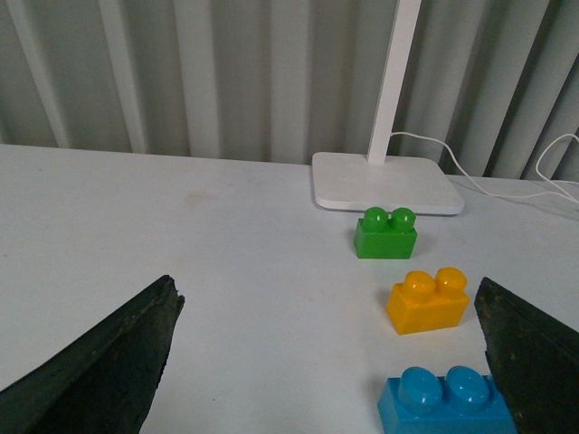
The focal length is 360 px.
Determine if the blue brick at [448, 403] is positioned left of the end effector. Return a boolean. False
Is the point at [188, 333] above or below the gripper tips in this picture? The point at [188, 333] appears below the gripper tips in the picture.
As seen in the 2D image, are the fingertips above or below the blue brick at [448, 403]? In the 2D image, the fingertips are above the blue brick at [448, 403].
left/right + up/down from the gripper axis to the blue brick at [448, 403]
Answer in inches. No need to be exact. In the end effector's frame, pointing the fingers straight at the blue brick at [448, 403] calls for a shift of 4 inches to the right and 6 inches down.
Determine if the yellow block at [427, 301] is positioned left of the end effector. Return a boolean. False
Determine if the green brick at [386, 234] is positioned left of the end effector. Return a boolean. False
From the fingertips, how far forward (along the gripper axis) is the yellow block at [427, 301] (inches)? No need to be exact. Something like 6 inches.
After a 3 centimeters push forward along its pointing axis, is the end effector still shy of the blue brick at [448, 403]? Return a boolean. True
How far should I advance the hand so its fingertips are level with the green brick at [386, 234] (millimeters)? 264 millimeters more.
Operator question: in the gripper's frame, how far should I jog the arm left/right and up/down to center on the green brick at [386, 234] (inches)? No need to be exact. It's 4 inches to the right and 6 inches down in the gripper's frame.
